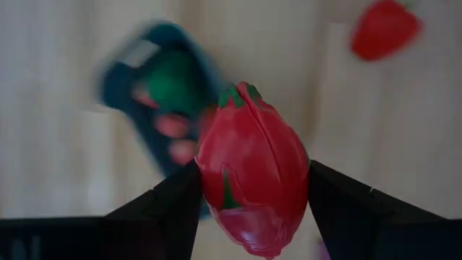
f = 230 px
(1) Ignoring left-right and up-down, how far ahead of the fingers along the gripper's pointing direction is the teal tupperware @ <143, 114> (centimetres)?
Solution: Around 13.6 cm.
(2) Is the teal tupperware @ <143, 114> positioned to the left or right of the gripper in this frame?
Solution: Left.
